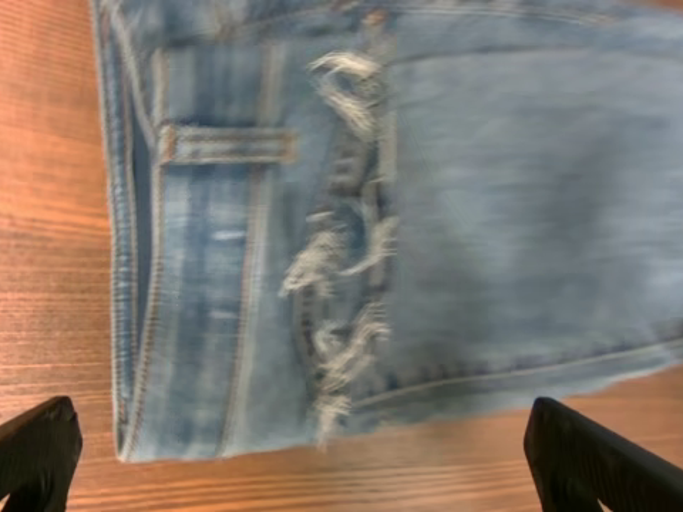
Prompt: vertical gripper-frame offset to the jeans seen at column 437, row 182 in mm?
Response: 3 mm up relative to the gripper axis.

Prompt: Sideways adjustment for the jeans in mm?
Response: Should be 66 mm to the right.

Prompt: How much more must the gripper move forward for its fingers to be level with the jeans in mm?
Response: I'd say 157 mm.

